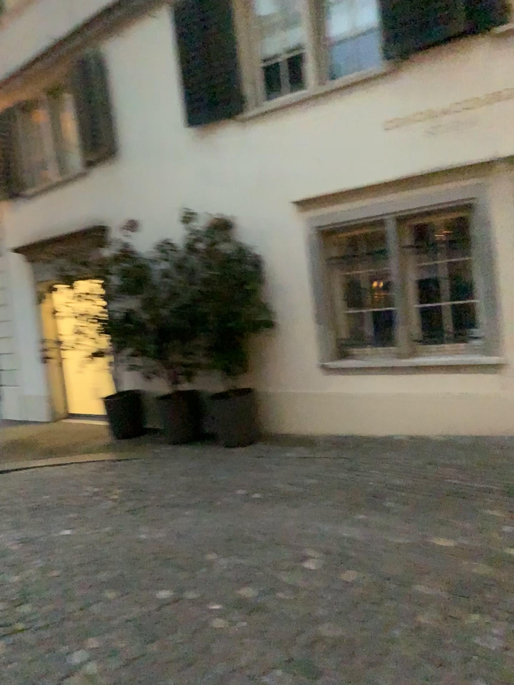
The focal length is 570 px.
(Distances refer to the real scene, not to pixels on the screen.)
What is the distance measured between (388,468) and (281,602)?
205 centimetres

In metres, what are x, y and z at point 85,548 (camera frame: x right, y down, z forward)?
(-1.08, 1.36, 3.62)

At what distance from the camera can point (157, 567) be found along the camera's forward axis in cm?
320

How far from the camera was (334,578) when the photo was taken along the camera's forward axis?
2.82 meters

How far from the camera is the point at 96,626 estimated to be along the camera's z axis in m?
2.65

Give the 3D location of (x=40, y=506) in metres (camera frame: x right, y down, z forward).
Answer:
(-1.75, 1.38, 4.61)

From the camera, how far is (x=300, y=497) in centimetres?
403

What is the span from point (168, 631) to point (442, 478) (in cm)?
233

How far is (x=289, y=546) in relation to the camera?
128 inches

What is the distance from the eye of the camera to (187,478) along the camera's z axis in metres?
4.82

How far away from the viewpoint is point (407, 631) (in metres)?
2.31

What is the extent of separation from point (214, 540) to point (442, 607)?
1.47m

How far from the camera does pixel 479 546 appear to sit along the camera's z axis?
9.77 ft

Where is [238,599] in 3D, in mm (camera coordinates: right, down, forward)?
(-84, 1272, 2732)

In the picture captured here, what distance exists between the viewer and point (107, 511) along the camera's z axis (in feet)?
14.0
